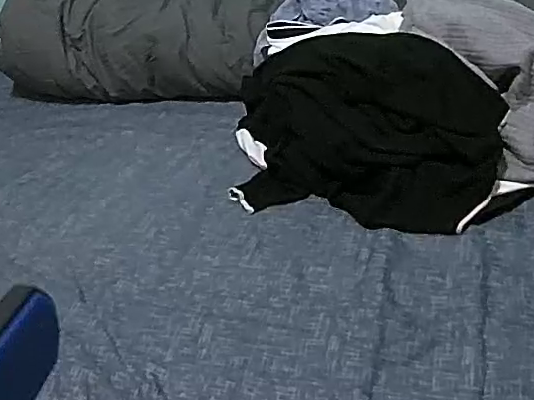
**Tell me if the black sweatshirt would slide into a 0.2 meters opening without touching the sides.**
No

